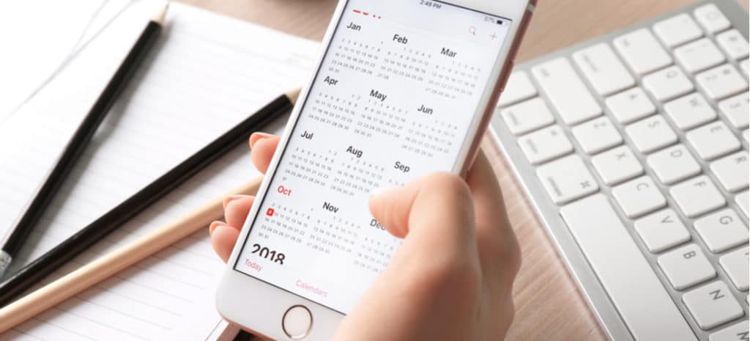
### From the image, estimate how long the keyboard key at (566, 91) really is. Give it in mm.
36 millimetres

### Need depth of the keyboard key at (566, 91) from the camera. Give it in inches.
19.0 inches

